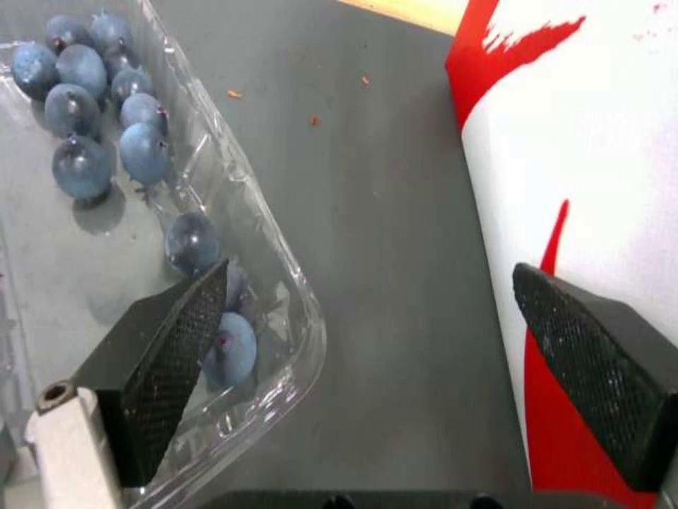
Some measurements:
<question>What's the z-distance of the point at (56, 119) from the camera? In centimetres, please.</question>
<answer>14.3 cm</answer>
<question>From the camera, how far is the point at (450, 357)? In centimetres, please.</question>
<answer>14.8 cm</answer>
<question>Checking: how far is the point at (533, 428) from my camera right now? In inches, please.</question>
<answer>5.3 in</answer>
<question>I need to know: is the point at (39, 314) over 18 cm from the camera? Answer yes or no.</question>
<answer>no</answer>
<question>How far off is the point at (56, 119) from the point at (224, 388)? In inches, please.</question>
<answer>4.4 in</answer>
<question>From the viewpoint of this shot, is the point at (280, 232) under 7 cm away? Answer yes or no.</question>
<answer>no</answer>
